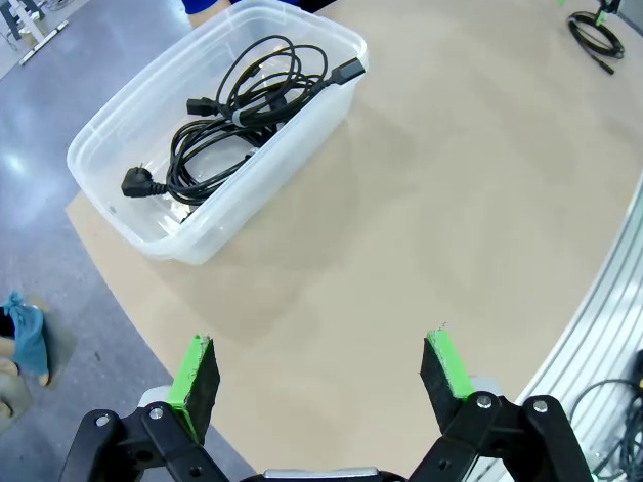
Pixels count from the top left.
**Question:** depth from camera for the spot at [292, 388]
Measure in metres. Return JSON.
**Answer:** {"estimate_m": 0.365}

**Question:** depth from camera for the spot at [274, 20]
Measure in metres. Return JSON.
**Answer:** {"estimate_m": 0.425}

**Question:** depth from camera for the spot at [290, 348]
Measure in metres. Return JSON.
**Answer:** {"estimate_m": 0.380}

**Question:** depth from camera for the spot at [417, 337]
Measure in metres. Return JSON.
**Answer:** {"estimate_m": 0.379}

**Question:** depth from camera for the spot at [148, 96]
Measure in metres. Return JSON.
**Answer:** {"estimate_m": 0.399}

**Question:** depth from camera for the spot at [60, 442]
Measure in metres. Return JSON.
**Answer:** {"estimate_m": 1.131}

